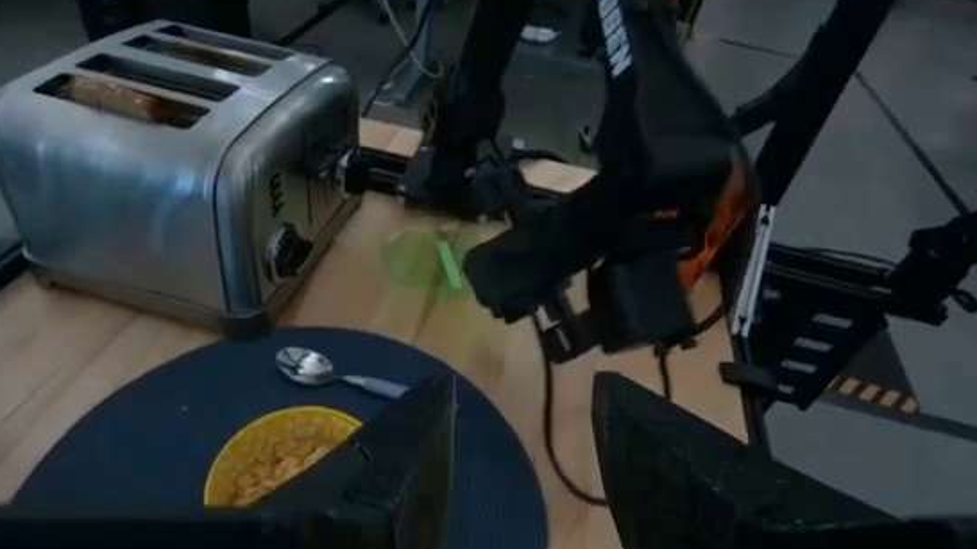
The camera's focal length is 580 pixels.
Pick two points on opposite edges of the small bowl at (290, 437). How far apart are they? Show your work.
Actual size ≈ 10.0 cm
Opposite edges: (205, 494), (331, 409)
Size in the image = √((331 − 205)² + (494 − 409)²) = 152 px
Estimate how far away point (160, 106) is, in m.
0.47
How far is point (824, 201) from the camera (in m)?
2.83
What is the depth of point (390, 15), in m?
3.44
